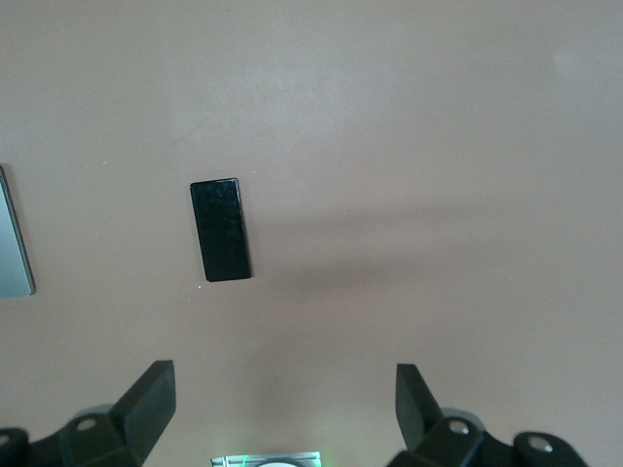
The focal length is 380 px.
[request] Is the phone seen at column 217, row 206 inside 58 cm of the manipulator's finger tips?
A: Yes
B: No
[reply] A
